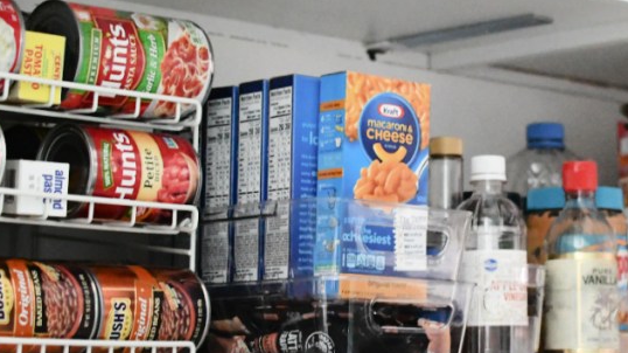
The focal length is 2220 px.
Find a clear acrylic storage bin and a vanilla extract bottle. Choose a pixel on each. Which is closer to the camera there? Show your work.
Clear acrylic storage bin: pixel (334, 289), depth ~ 168.7 cm
Vanilla extract bottle: pixel (579, 283), depth ~ 187.6 cm
Depths: 168.7 < 187.6
Answer: clear acrylic storage bin
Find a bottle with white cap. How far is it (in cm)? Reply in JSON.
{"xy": [495, 274], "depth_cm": 181.0}
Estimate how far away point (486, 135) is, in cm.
220.3
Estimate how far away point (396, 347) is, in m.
1.718
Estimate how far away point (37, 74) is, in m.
1.599
